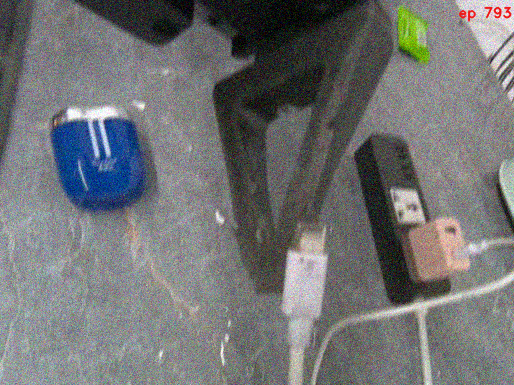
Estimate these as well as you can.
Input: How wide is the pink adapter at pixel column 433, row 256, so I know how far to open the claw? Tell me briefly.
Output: It's about 4.8 cm across.
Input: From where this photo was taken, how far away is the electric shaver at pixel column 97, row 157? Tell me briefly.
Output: I'd estimate 24.4 cm.
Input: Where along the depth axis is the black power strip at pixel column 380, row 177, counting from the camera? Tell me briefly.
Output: Maybe 34.9 cm.
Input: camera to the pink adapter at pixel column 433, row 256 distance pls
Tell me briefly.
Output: 28.5 cm or so.
